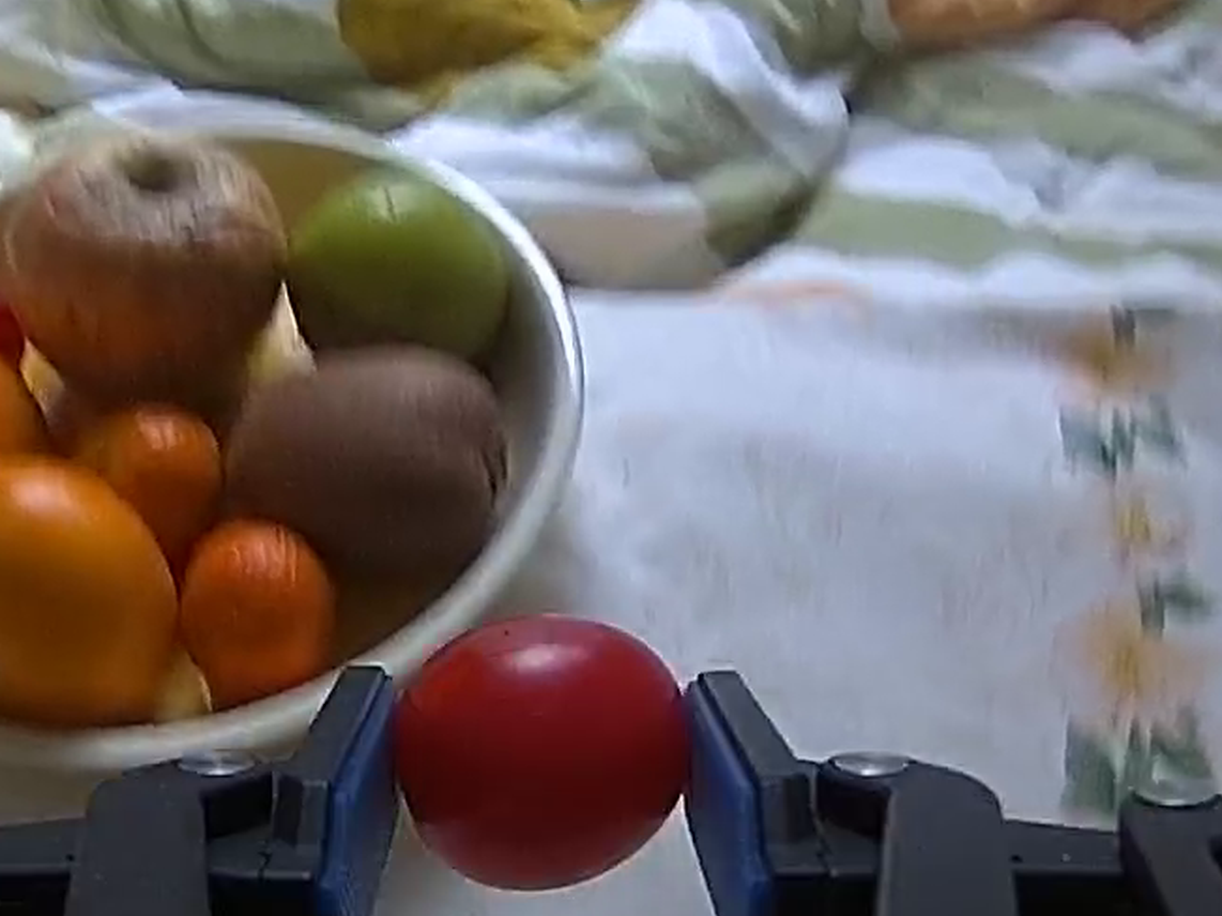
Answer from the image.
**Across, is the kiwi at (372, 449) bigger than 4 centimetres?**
Yes.

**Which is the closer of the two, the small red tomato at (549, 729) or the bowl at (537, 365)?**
Looks like the small red tomato.

